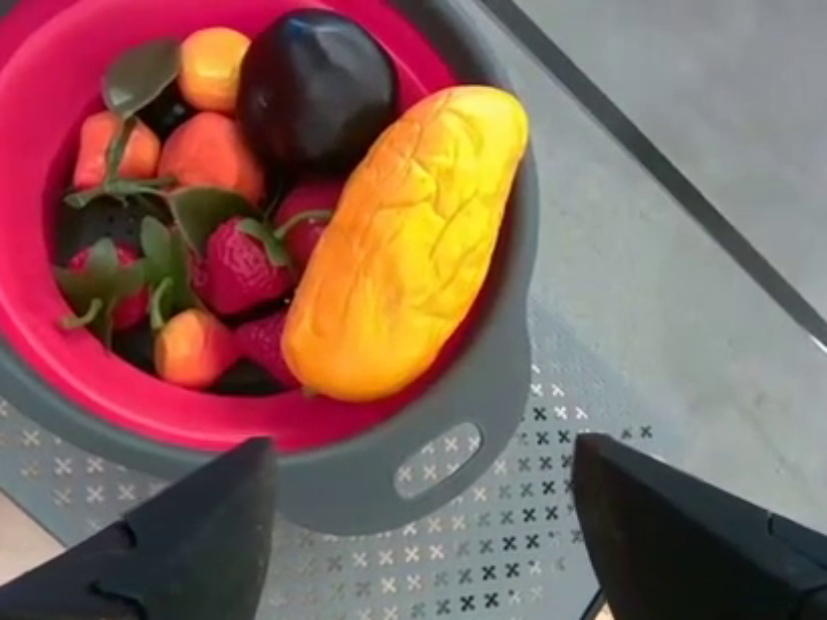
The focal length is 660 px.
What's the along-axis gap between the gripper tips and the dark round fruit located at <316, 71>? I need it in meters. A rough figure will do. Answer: 0.14 m
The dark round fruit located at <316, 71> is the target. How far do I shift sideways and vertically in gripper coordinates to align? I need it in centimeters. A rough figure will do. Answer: left 3 cm and up 7 cm
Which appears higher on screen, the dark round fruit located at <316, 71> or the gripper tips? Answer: the dark round fruit located at <316, 71>
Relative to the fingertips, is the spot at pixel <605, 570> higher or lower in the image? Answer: lower
